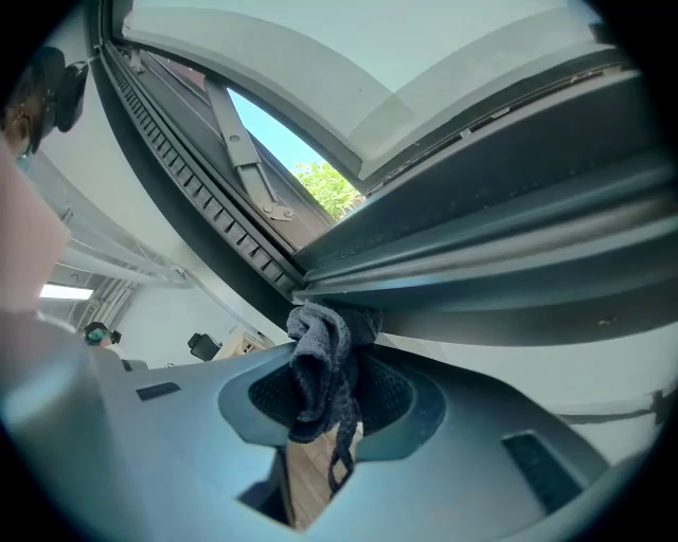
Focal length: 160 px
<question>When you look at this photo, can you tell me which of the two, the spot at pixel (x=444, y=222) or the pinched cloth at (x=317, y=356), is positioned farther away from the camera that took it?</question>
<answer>The more distant is the pinched cloth at (x=317, y=356).</answer>
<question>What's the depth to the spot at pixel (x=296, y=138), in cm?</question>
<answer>I'd say 16.7 centimeters.</answer>
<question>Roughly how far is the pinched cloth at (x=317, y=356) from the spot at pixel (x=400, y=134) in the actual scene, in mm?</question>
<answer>The distance is about 232 millimeters.</answer>
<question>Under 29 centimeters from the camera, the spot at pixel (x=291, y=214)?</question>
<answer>Yep</answer>
